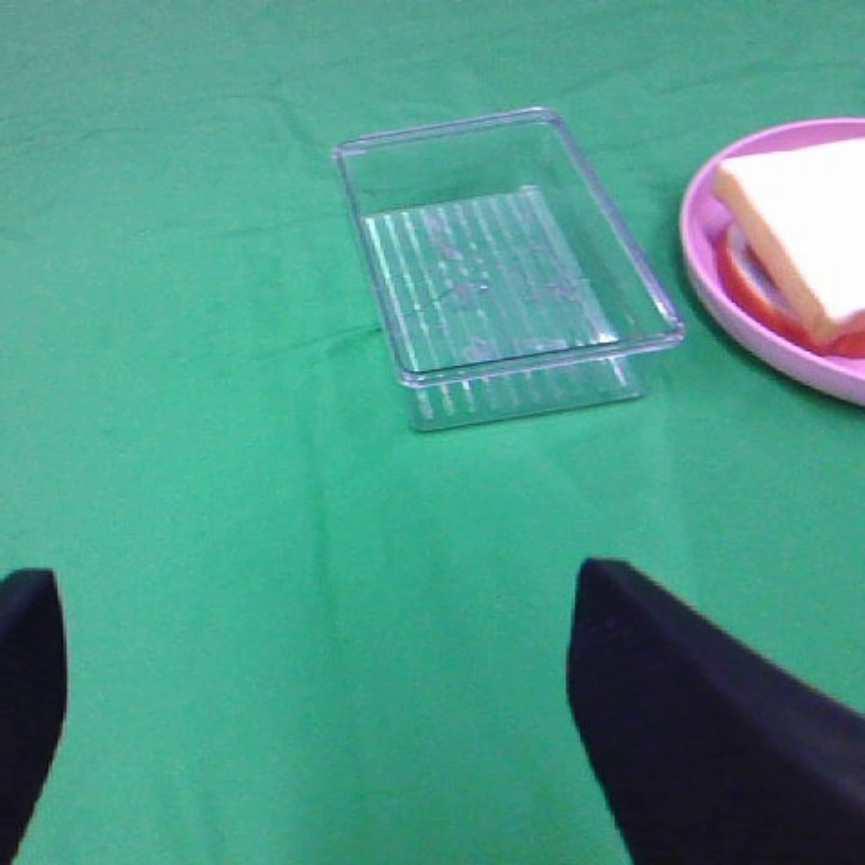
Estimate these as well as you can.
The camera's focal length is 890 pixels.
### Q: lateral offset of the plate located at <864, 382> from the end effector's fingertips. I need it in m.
Around 0.25 meters to the right.

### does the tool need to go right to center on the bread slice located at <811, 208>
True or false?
True

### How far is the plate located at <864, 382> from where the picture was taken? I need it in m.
About 0.41 meters from the camera.

